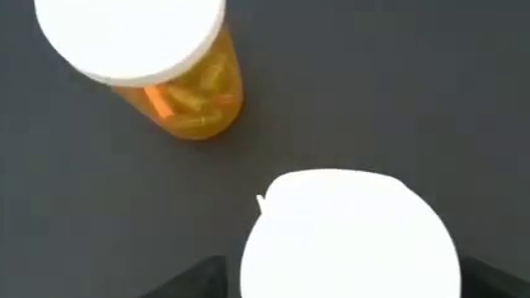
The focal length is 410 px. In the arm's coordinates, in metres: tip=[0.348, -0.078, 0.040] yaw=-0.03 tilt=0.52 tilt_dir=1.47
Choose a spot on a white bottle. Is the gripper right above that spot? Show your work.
White bottle: at (351, 226)
Spot straight below the gripper: (335, 276)
Gap right in the picture ≈ 0.000 m
Gap up in the picture ≈ 0.010 m
Picture right, in the arm's axes = (cos(yaw), sin(yaw)) = (cos(-0.03), sin(-0.03)) = (1.000, -0.030)
Picture up, in the arm's axes = (-sin(yaw), cos(yaw)) = (0.030, 1.000)
Move = gap right × picture right + gap up × picture up = 0.000 × (1.000, -0.030) + 0.010 × (0.030, 1.000) = (0.000, 0.010) m
Goal = tip + move = (0.348, -0.078) + (0.000, 0.010) = (0.348, -0.068) m
Distance to move = √(0.000² + 0.010²) = 0.010 m
Lined up (within 0.02 m)? 0.010 < 0.02, so yes
